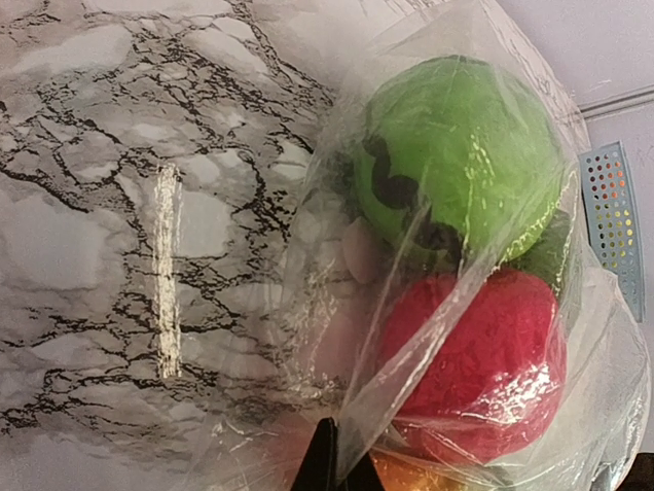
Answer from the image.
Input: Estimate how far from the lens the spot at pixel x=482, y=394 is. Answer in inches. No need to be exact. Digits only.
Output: 3
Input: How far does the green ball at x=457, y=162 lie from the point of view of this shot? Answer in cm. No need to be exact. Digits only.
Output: 9
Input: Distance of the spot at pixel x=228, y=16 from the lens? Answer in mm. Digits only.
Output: 116
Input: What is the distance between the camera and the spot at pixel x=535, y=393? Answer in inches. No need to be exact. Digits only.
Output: 3
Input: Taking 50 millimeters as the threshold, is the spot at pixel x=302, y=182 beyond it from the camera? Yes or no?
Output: yes
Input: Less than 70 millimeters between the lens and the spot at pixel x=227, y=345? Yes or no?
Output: no
